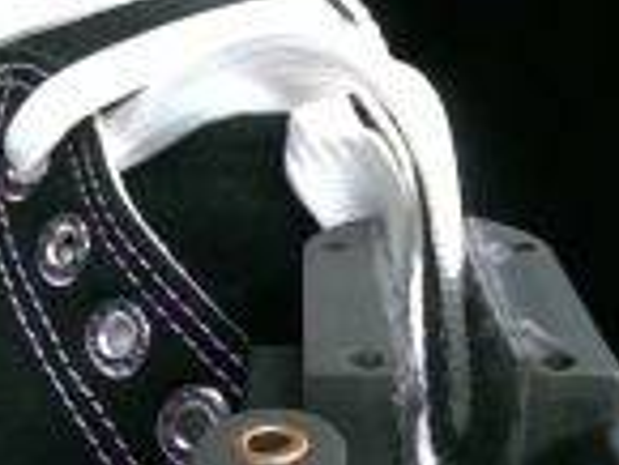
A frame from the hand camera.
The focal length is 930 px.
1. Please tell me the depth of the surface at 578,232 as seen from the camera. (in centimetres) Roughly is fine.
141 cm.
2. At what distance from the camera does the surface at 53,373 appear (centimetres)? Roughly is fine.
11 cm.
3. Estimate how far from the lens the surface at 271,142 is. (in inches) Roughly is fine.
5 in.
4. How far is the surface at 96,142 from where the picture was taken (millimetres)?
116 mm.
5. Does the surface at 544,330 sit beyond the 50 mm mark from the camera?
Yes.
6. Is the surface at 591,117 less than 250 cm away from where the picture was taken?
Yes.
